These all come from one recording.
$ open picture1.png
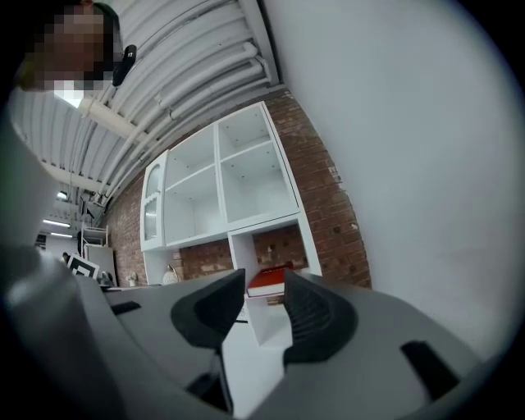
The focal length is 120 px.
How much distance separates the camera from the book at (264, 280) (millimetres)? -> ~445 mm.
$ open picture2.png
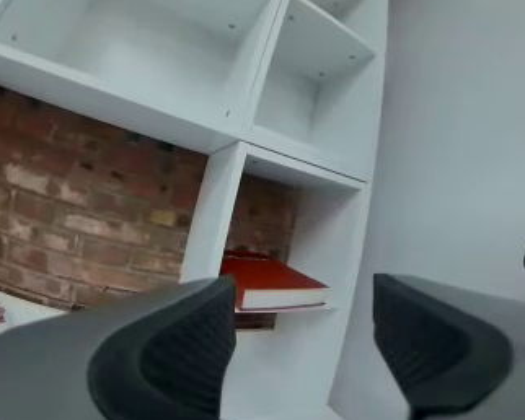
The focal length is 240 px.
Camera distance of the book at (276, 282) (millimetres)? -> ~433 mm.
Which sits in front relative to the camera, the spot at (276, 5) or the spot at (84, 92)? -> The spot at (84, 92).
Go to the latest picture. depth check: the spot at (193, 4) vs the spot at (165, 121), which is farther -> The spot at (193, 4).
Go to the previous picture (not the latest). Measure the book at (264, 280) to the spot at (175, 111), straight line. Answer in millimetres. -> ~1624 mm.
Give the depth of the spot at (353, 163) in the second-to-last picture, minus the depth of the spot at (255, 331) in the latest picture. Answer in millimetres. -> -157 mm.
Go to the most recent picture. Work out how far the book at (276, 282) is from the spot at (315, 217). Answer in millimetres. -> ~229 mm.
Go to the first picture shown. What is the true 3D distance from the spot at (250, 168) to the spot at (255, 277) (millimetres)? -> ~549 mm.
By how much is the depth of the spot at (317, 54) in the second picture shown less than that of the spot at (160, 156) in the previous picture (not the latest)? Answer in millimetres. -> 169 mm.
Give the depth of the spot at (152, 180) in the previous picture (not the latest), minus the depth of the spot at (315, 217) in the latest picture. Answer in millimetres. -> 91 mm.
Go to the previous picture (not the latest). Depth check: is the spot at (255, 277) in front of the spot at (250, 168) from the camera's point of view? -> Yes.
